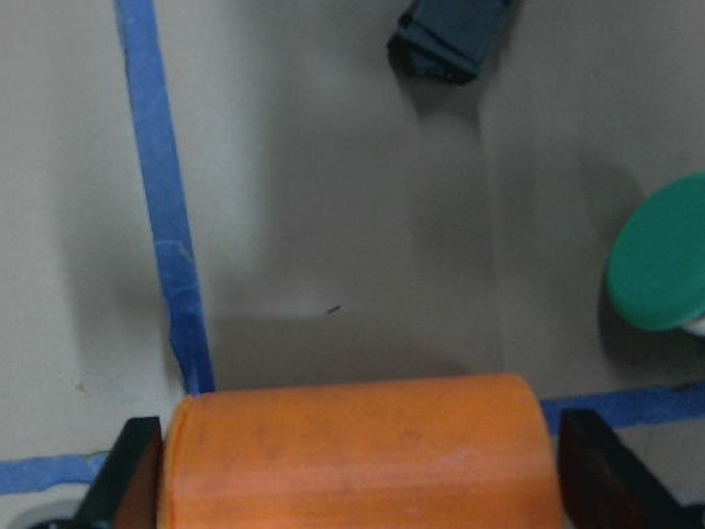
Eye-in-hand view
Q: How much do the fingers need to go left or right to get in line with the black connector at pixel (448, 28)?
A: Right 19 millimetres
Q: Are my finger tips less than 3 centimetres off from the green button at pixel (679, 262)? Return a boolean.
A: False
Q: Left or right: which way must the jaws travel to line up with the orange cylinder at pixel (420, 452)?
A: Right
